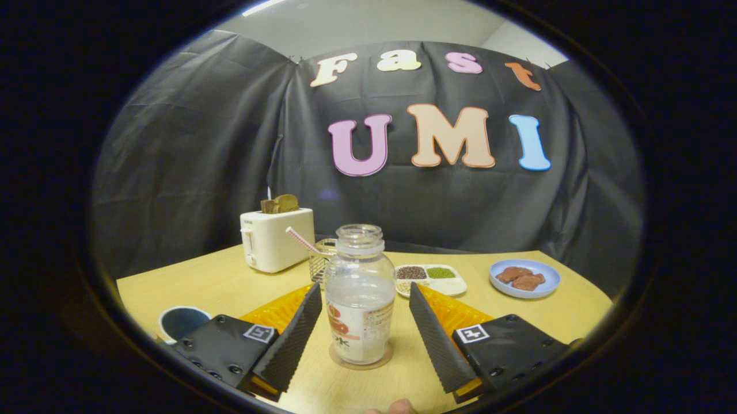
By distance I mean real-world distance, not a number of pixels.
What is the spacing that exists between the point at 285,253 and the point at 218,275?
8.41 inches

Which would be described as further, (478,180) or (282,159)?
(282,159)

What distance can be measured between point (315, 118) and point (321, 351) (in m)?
1.033

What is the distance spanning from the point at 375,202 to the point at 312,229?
0.316 m

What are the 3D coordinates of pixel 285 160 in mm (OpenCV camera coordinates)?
(-465, -333, 891)

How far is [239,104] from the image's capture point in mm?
616

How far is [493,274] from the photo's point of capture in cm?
32.7

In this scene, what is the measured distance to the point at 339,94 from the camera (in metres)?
0.764

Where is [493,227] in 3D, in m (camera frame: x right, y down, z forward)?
(0.458, 0.056, 0.610)

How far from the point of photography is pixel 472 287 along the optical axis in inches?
11.72

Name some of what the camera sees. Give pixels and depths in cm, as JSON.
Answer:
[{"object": "toaster", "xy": [276, 239], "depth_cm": 39.1}, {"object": "wooden counter", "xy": [219, 281], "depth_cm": 30.9}]

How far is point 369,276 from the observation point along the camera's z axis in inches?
5.02

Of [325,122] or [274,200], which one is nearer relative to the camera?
[274,200]

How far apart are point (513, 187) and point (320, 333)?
774 mm

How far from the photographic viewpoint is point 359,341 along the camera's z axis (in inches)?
4.83

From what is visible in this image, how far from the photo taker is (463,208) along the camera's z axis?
2.121ft

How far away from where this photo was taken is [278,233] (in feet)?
1.305

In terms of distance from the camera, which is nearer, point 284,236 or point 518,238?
point 284,236
